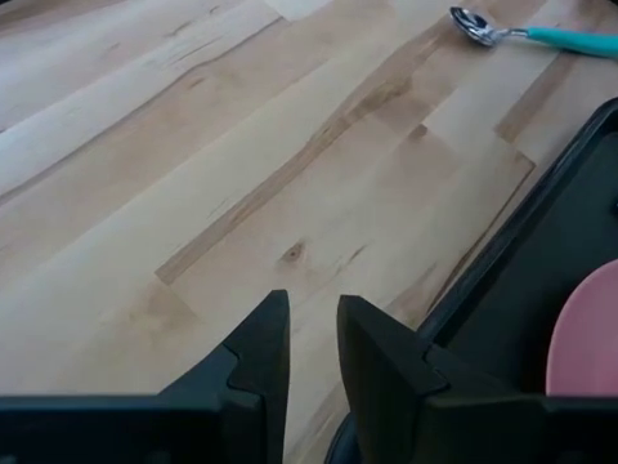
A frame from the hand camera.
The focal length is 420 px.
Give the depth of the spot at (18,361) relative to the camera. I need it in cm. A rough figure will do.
19 centimeters
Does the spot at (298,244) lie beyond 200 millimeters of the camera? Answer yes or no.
yes
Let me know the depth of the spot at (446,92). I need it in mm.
351 millimeters
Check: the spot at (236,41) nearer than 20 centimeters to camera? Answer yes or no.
no
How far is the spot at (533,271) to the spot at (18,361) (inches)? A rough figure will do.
12 inches
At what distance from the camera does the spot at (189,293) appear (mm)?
229 millimeters
